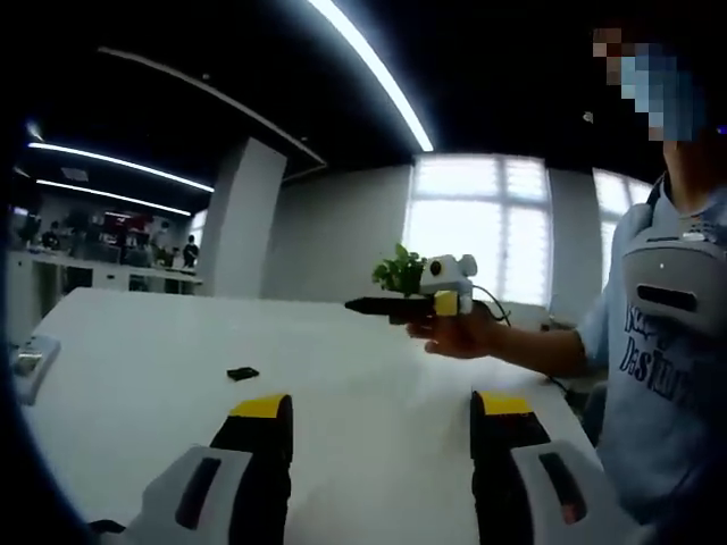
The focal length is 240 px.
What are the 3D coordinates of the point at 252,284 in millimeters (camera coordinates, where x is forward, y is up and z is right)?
(2727, -21, -1497)

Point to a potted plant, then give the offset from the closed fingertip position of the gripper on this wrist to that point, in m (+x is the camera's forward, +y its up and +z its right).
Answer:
(400,270), offset (0.988, 0.106, 0.128)

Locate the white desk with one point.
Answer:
[136,341]

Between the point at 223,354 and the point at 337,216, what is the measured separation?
298.3cm

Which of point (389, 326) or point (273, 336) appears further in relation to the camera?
point (389, 326)

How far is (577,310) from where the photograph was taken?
166.7cm

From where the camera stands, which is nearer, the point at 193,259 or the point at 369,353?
the point at 369,353

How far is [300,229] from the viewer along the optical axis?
3.366 meters

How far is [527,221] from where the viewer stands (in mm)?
2041

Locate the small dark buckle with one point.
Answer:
(242,372)

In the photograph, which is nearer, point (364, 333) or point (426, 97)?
point (364, 333)

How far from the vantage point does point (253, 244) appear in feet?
8.845

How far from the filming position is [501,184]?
2189 millimetres

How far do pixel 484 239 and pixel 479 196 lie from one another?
1.578ft

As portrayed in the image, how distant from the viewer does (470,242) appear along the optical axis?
7.624ft

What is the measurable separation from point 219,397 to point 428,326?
0.975 feet

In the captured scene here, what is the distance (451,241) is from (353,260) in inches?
46.38

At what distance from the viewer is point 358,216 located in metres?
2.965

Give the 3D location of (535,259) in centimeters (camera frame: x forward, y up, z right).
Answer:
(198.2, 23.0, 160.2)

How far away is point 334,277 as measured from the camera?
3004mm
